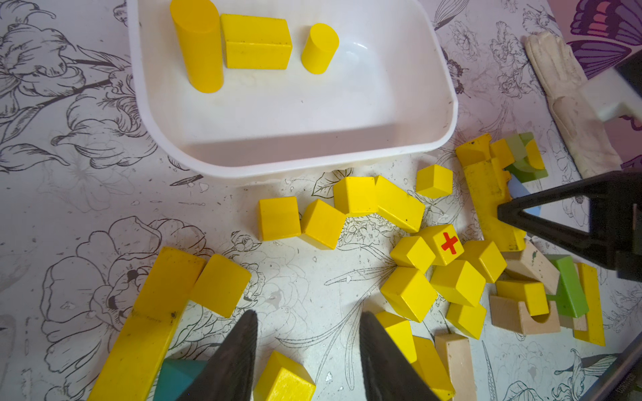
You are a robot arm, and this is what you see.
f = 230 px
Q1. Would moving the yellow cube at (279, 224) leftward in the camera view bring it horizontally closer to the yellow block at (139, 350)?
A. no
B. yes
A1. B

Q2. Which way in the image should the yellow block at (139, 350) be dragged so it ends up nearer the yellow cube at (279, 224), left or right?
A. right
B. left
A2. A

